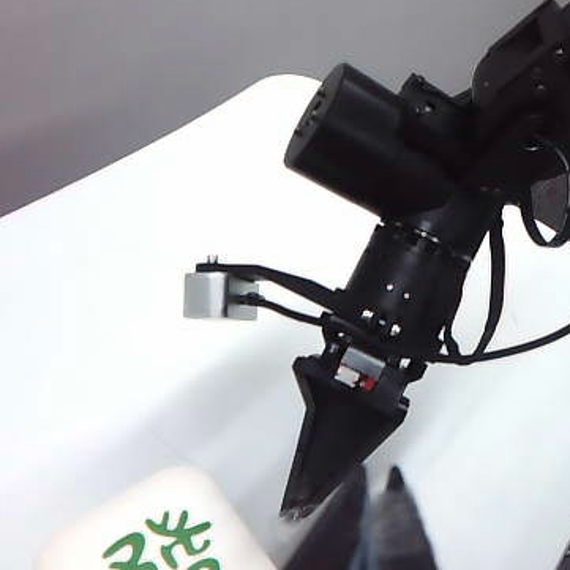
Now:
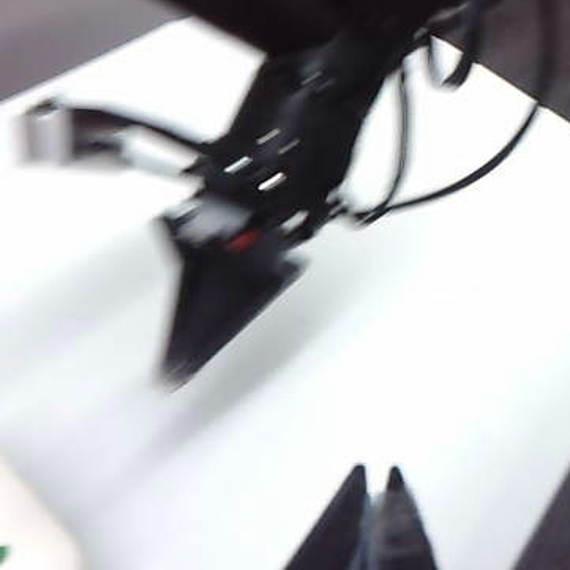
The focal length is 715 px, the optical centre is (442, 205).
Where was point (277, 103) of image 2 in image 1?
moved
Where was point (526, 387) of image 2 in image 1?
[505, 494]
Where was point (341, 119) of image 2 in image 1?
moved
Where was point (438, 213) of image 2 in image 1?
hidden
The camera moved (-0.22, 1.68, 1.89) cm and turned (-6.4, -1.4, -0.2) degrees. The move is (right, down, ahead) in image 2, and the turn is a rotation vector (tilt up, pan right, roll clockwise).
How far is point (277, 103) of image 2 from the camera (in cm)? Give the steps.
In image 1: it moved, so can't triangulate
Estimated depth ≈ 31.3 cm
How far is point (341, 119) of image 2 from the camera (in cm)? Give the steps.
In image 1: it moved, so can't triangulate
Estimated depth ≈ 32.1 cm
